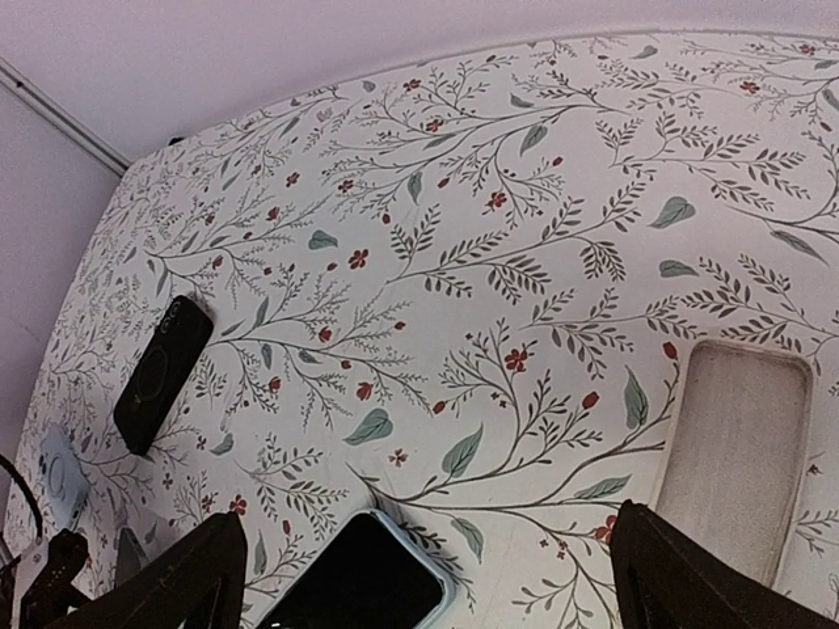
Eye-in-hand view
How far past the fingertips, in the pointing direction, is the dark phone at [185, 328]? 26.3 cm along the approach axis.
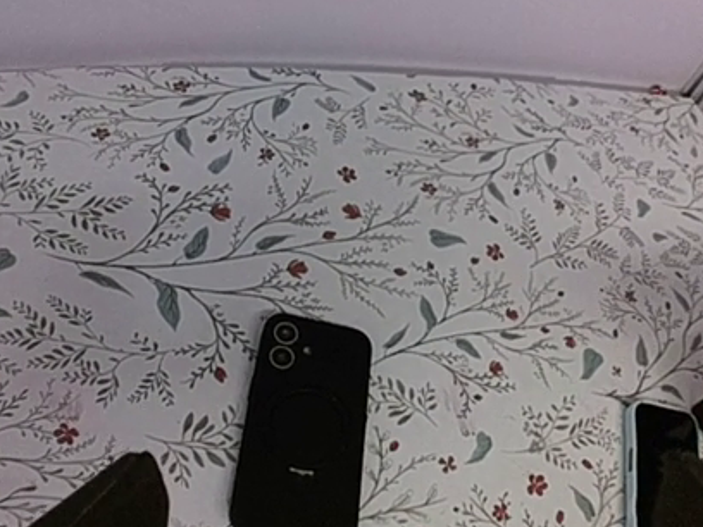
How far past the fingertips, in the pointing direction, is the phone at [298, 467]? 16.0 cm along the approach axis.
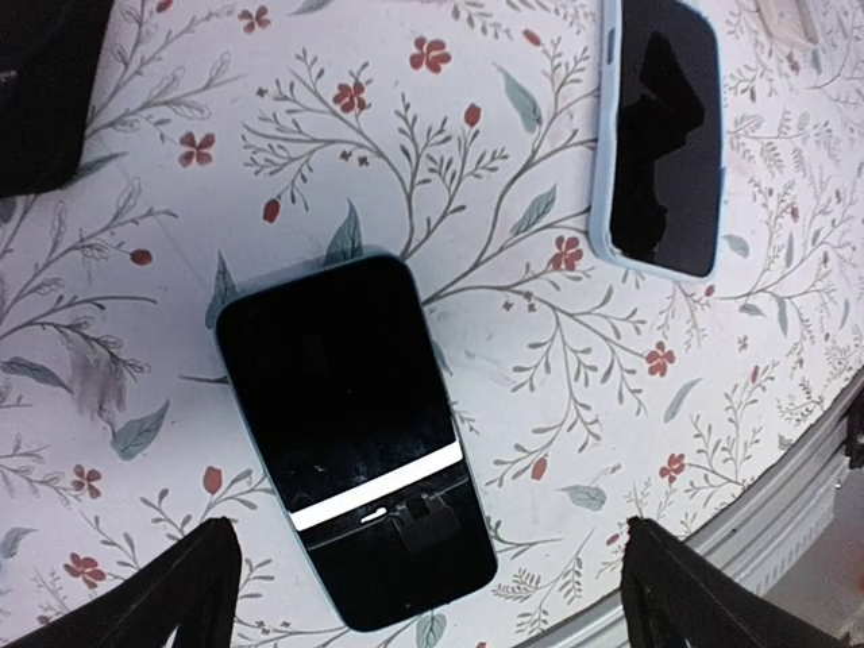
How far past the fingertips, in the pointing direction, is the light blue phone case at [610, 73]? 13.7 cm along the approach axis.
